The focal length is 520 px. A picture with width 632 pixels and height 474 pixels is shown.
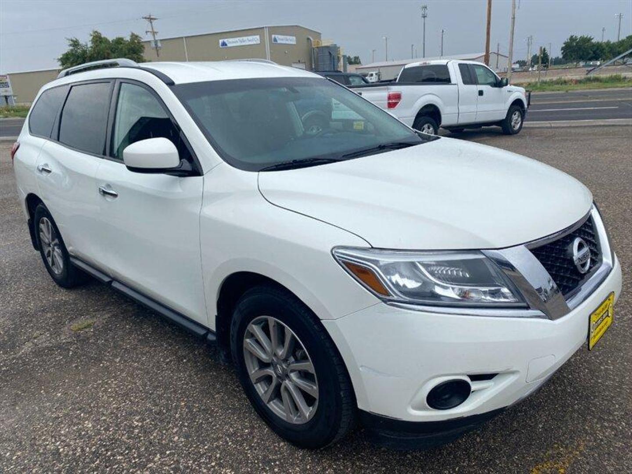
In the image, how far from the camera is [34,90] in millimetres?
71125

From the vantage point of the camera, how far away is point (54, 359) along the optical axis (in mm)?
3381

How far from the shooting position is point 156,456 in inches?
95.9

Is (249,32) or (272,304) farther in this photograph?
(249,32)

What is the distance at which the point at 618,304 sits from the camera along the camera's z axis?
3.63 m

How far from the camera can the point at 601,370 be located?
9.45 ft

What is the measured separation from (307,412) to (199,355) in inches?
49.7

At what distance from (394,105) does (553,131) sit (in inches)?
193

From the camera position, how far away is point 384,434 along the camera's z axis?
200 cm

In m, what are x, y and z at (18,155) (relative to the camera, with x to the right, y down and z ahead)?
(-2.66, -0.73, 4.60)

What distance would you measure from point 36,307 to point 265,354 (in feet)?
8.98

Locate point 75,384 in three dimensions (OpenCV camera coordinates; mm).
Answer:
(-1433, 881, 3074)

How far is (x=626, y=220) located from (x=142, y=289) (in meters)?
4.88

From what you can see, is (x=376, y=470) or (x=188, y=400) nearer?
(x=376, y=470)

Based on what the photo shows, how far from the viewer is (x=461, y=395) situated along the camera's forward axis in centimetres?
189

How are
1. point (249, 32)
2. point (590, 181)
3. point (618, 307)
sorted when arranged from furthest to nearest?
point (249, 32)
point (590, 181)
point (618, 307)

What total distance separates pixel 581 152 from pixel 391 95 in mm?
3729

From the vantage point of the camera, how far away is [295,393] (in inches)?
90.4

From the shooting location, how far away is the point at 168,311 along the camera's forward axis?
302 centimetres

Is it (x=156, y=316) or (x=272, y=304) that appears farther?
(x=156, y=316)

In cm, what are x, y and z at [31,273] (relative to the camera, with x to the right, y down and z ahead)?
(-277, 35, 502)

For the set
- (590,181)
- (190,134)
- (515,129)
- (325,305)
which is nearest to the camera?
(325,305)

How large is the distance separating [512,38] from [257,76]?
131 feet
